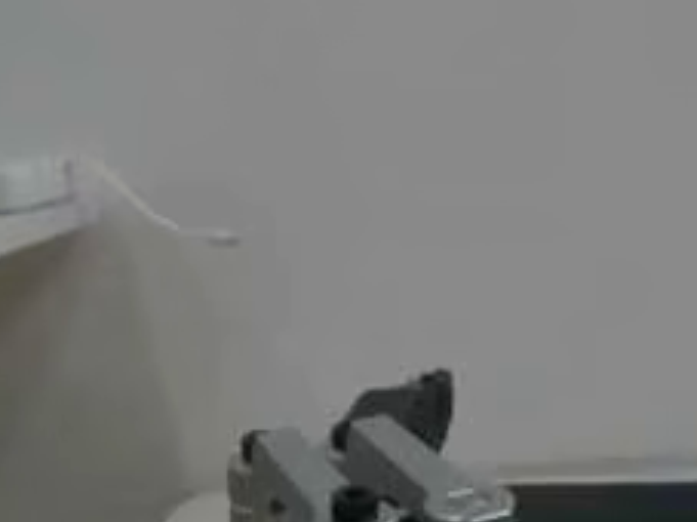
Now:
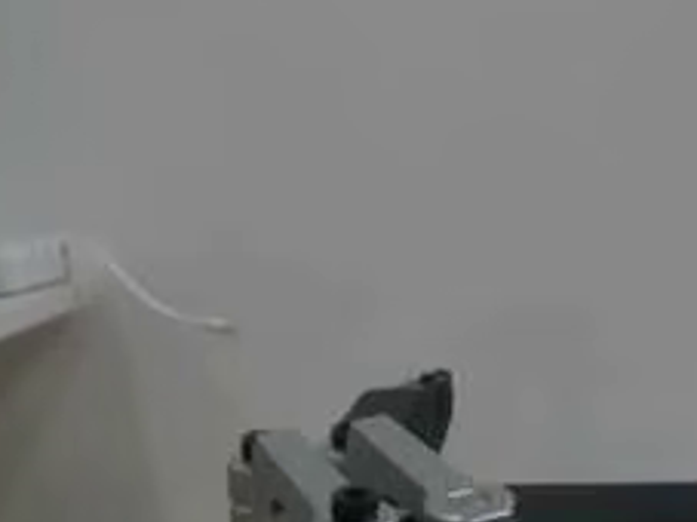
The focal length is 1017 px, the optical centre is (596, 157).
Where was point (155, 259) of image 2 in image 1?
[157, 177]
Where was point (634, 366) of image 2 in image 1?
[632, 274]
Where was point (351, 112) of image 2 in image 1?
[347, 27]
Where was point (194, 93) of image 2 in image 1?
[190, 11]
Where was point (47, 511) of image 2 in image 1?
[62, 425]
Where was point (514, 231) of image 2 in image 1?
[511, 143]
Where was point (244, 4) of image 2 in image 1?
out of view
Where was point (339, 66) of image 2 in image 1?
out of view
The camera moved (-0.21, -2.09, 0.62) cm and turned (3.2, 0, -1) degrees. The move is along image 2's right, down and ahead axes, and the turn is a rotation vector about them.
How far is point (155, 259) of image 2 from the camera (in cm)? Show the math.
In image 1: (157, 177)
Lens distortion: small
Corrected for the turn = (157, 177) rotated by (-3.2, 0, 1) degrees = (155, 226)
Disparity in y = 226 - 259 = -33 px
Pixels from centre = 226 - 157 = 69 px
Depth = (focal length · move down - pixels from centre · move ahead) / disparity = (1017 · (-2.09) - 69 · 0.62) / (-33) = (-2125.53 - 42.78) / (-33) = -2168.31 / (-33) = 65.7 cm
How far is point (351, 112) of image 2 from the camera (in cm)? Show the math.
In image 1: (347, 27)
Lens distortion: small
Corrected for the turn = (347, 27) rotated by (-3.2, 0, 1) degrees = (350, 80)
Disparity in y = 80 - 112 = -32 px
Pixels from centre = 80 - 157 = -77 px
Depth = (focal length · move down - pixels from centre · move ahead) / disparity = (1017 · (-2.09) - (-77) · 0.62) / (-32) = (-2125.53 - (-47.74)) / (-32) = -2077.79 / (-32) = 64.9 cm
